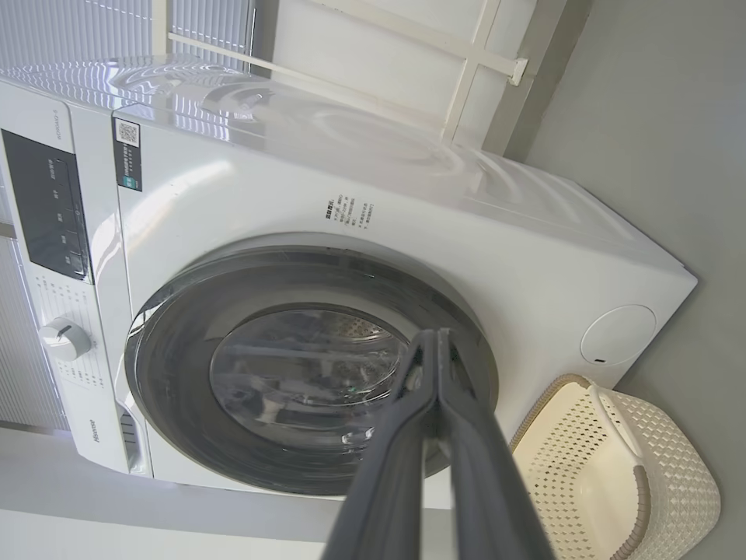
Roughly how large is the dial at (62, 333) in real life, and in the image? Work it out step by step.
Physical size: about 5.4 cm
Edge pixels: (54, 318), (76, 357)
Apparent size = sqrt((76 - 54)^2 + (357 - 318)^2) = 45 px
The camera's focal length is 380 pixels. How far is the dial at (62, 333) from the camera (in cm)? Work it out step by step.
Distance = focal length * physical size / apparent size = 380 * 5.4 / 45 = 45.6 cm
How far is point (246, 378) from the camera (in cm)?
50.3
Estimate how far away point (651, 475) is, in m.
0.373
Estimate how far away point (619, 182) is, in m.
0.683
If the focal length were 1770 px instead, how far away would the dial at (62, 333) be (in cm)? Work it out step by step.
Distance = focal length * physical size / apparent size = 1770 * 5.4 / 45 = 212.4 cm
